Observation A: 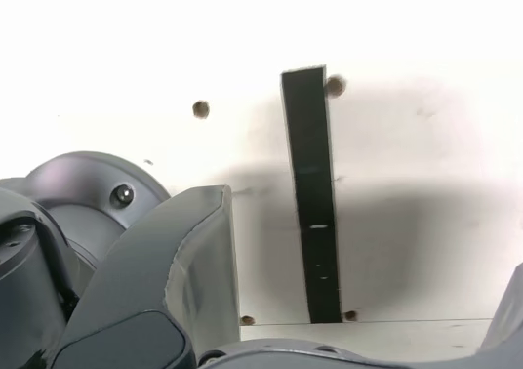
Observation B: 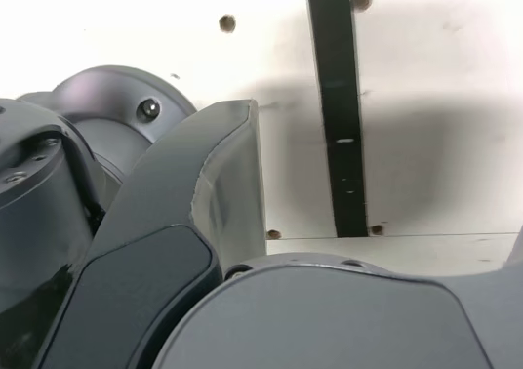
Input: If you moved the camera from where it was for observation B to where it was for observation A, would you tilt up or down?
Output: up
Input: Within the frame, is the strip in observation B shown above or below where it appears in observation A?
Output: above
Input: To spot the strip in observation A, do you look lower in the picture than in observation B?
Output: yes
